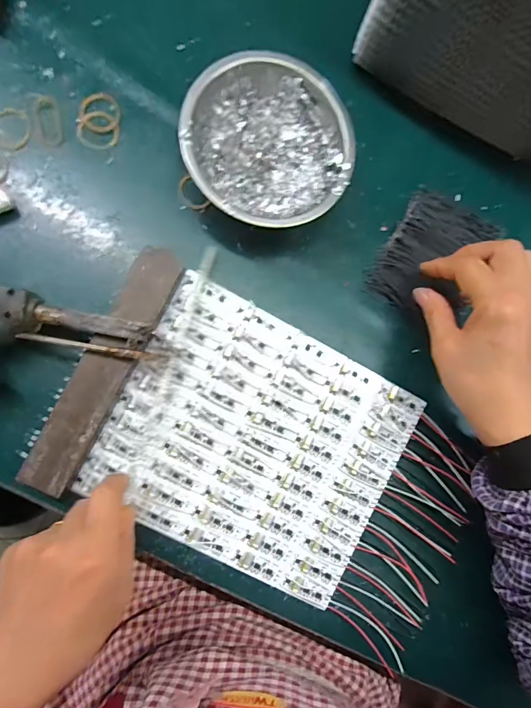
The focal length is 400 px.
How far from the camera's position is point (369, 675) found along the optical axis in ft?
1.200

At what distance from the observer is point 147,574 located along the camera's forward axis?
392mm

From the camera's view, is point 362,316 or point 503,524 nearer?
point 503,524

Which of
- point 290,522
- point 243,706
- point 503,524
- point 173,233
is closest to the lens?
point 243,706

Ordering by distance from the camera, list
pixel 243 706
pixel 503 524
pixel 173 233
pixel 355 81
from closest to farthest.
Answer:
pixel 243 706 → pixel 503 524 → pixel 173 233 → pixel 355 81

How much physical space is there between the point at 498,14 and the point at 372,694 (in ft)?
1.929

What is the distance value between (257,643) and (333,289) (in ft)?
1.113

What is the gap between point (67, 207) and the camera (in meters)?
0.338

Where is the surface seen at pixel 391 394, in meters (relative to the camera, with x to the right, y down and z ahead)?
(0.108, 0.037, 0.336)

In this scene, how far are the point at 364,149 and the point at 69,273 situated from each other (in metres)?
0.272

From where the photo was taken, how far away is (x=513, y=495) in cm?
25.9

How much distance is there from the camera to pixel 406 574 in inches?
12.19

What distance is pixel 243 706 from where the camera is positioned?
206 millimetres

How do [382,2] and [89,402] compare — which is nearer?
[89,402]

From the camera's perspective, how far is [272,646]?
0.345 metres

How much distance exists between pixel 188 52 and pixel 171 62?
0.65 inches

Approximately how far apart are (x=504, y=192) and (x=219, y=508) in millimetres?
389

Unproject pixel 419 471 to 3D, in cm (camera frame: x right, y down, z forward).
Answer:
(13.5, 10.5, 33.4)

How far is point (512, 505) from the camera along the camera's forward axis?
0.254 m

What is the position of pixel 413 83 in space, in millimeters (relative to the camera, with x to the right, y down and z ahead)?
(129, -228, 387)

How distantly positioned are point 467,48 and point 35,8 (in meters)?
0.334

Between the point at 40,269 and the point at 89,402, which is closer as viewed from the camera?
the point at 89,402

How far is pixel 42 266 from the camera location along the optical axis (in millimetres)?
330
